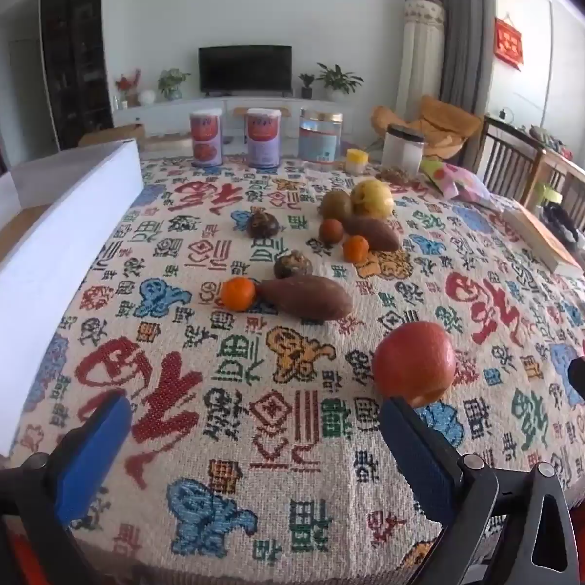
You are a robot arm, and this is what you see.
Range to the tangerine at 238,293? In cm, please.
27.4cm.
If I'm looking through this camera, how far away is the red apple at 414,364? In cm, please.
17.9cm.
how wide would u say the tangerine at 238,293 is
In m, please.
0.035m.
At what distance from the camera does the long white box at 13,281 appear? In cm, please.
19.7cm.
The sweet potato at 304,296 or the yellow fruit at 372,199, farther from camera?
The yellow fruit.
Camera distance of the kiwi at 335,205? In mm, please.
378mm.
